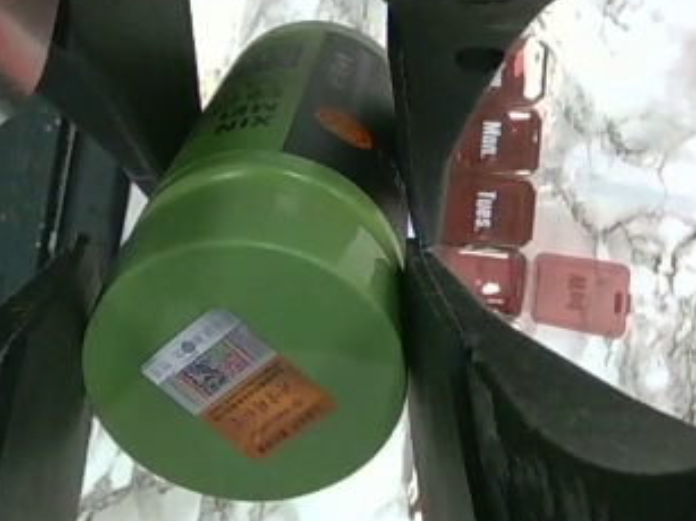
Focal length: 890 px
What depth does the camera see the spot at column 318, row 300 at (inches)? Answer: 5.0 in.
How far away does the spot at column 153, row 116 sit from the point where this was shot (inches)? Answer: 6.8 in.
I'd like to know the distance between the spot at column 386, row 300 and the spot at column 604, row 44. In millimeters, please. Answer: 281 mm.
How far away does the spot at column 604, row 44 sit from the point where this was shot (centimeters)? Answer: 37.5 cm.
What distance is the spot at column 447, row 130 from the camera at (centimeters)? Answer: 15.8 cm.
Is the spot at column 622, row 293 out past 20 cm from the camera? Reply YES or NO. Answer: YES.
